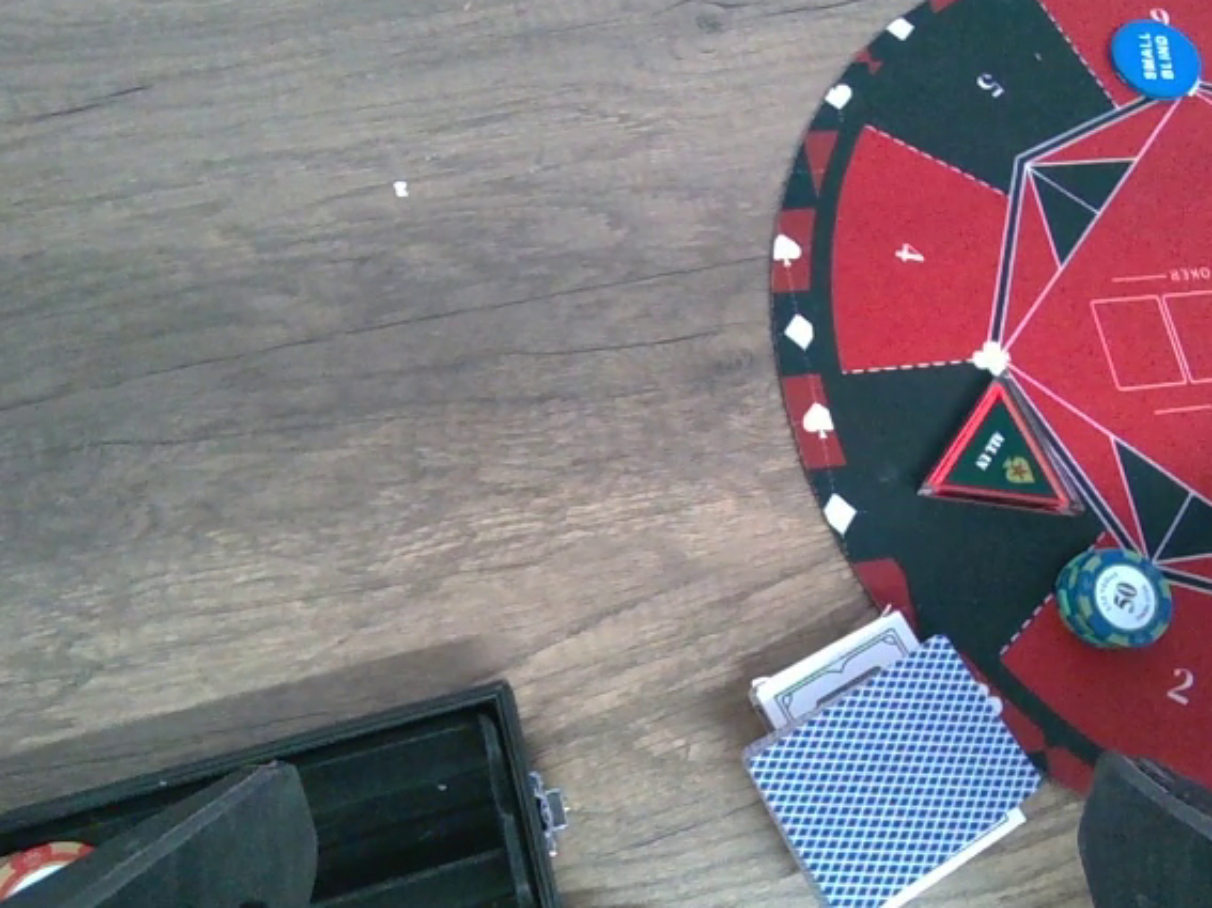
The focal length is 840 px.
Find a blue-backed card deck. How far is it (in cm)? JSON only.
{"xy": [905, 774], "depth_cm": 28.5}
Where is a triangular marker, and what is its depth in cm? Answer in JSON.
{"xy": [995, 464], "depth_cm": 35.7}
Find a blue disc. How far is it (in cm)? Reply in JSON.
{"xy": [1157, 58], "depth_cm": 43.5}
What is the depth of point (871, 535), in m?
0.346
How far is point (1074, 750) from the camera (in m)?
0.329
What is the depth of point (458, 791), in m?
0.294
